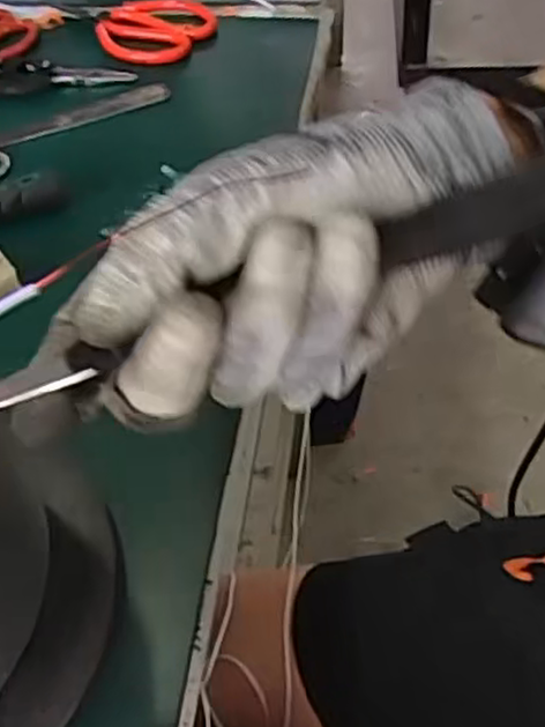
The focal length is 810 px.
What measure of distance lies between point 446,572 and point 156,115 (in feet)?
1.292

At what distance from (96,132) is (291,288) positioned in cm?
44.3

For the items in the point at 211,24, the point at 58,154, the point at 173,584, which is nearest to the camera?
the point at 173,584

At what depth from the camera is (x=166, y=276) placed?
0.686ft

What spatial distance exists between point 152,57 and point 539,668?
0.512 m

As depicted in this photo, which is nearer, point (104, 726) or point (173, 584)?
point (104, 726)

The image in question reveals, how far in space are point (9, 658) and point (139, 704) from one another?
0.192 ft

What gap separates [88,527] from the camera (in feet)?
1.173

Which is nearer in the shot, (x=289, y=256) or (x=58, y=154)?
(x=289, y=256)

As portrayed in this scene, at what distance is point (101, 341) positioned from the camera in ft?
0.708

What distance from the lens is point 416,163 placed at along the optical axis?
0.229 metres

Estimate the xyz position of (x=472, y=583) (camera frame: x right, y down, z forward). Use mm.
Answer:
(126, 136, 534)

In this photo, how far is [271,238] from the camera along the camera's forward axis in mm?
206

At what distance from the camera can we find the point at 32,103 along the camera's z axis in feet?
1.990

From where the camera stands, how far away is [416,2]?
145.8cm

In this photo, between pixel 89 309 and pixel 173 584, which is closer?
pixel 89 309

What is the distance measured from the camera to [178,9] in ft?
2.207

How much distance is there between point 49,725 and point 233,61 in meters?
0.514

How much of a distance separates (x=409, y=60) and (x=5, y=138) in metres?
1.147

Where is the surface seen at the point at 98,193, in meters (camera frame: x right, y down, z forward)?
(-0.114, -0.112, 0.518)

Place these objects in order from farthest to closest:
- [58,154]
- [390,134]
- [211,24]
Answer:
[211,24], [58,154], [390,134]

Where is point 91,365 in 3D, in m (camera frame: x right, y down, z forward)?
(-0.050, 0.000, 0.220)

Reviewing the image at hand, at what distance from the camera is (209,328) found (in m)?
0.205
